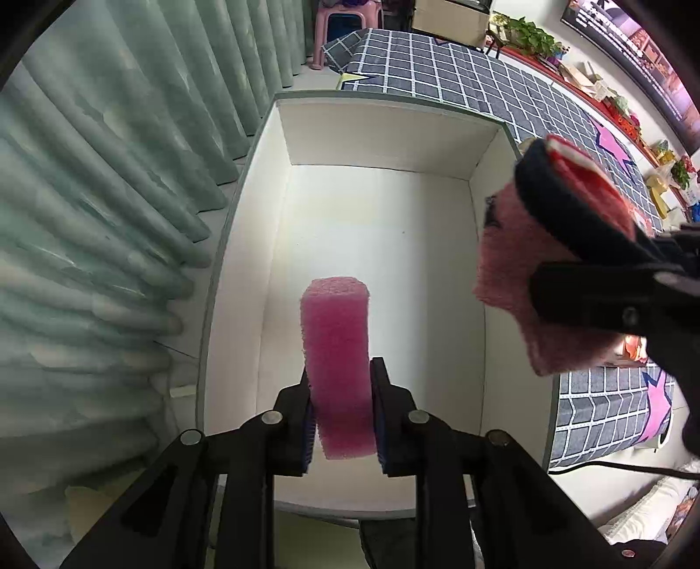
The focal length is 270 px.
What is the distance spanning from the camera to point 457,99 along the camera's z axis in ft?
0.979

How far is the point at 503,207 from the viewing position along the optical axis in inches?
2.84

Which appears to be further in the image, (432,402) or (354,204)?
(354,204)

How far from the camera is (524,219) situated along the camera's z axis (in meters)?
0.065

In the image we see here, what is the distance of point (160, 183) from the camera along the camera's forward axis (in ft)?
1.805

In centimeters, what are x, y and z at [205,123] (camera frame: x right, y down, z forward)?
(-40.6, -51.2, 59.0)

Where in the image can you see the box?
[381, 131]

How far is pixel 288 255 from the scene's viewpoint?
0.234 metres

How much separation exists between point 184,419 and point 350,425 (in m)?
0.857

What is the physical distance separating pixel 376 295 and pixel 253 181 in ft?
0.436

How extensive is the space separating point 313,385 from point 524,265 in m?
0.079

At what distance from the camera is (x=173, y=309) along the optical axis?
2.545 ft

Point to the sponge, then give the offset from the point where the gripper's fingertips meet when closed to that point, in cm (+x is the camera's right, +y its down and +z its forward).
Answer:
[339,368], offset (-0.1, -1.3, -4.7)

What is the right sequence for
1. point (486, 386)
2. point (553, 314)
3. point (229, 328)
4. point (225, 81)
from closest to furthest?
point (553, 314) < point (229, 328) < point (486, 386) < point (225, 81)

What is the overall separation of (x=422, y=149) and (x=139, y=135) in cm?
65.2

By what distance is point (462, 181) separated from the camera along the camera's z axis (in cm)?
25.5

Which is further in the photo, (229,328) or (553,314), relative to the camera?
(229,328)

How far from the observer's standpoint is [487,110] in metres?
0.295

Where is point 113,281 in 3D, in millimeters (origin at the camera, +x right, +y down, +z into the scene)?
(-577, -42, 488)
